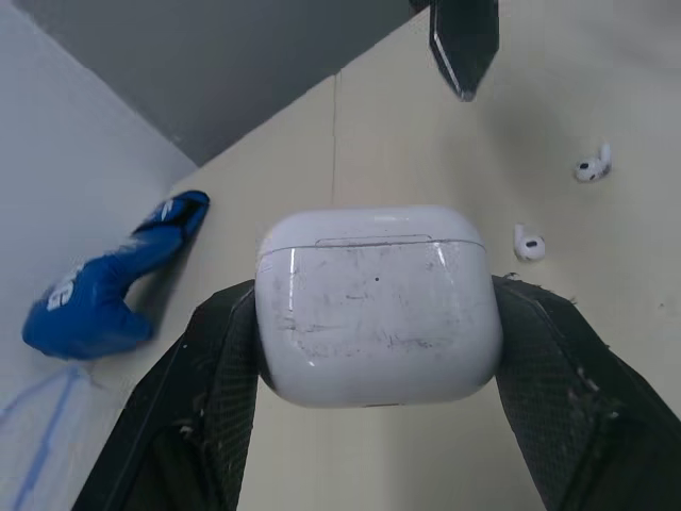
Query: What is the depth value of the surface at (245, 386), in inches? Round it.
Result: Looks like 3 in.
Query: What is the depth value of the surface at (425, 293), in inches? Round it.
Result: Looks like 3 in.
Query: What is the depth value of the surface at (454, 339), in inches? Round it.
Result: Looks like 3 in.
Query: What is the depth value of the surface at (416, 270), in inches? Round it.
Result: Looks like 3 in.
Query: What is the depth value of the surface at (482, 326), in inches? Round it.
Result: Looks like 3 in.
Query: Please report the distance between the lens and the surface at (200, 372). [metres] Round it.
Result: Estimated at 0.06 m.
